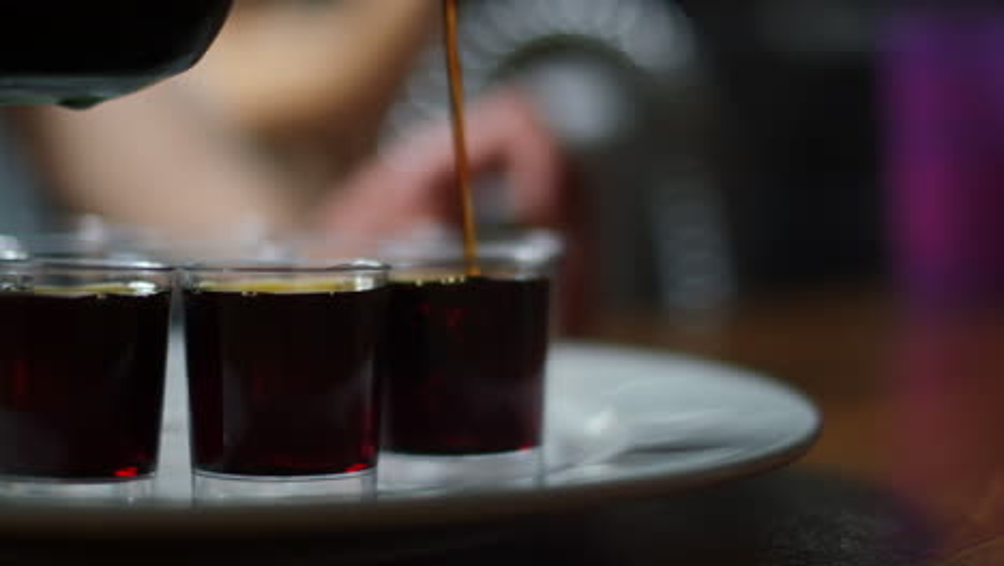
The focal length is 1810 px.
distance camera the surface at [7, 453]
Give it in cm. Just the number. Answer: 38.0
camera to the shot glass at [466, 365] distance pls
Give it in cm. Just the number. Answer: 44.8
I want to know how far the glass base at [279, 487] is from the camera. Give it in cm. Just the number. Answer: 39.1
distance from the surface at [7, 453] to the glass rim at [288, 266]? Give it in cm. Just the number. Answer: 7.1
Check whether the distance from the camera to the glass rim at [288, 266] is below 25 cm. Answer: no
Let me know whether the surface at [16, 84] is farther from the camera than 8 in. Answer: yes
